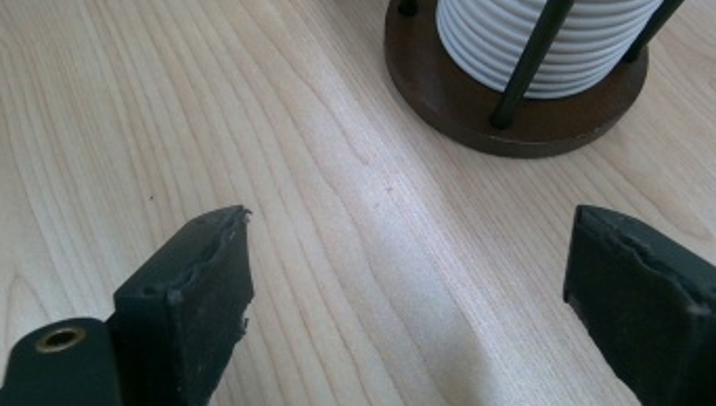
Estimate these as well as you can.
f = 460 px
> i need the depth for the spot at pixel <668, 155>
17.4 centimetres.
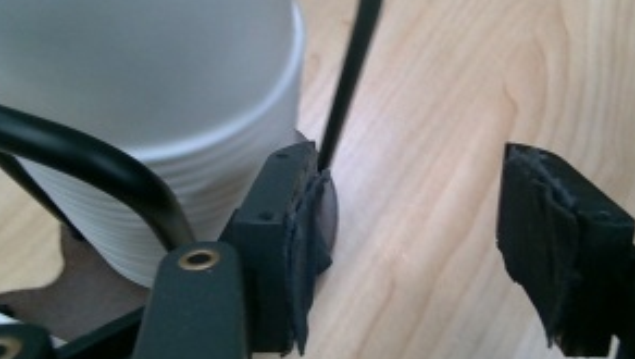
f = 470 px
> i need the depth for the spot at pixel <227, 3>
8.3 centimetres.
